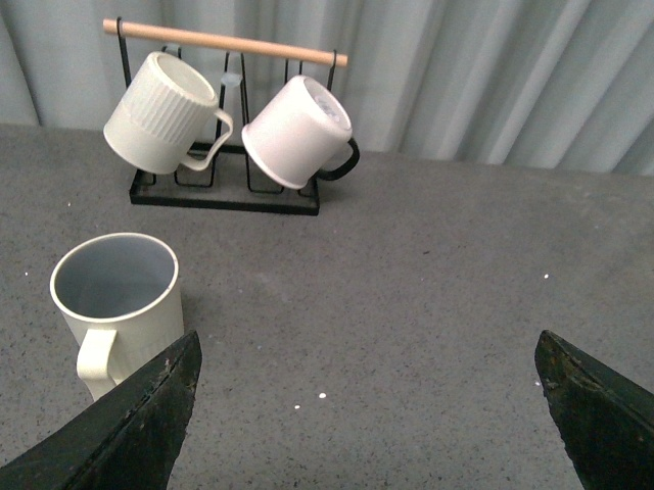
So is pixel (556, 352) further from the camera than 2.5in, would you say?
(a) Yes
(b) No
a
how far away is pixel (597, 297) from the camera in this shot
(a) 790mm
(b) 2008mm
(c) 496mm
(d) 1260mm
c
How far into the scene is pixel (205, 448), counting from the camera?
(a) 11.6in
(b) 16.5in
a
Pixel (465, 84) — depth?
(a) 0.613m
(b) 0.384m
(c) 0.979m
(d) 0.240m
a
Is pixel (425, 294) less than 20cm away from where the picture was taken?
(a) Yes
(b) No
b
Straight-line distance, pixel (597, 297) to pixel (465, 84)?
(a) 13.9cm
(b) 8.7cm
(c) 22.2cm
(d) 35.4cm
d
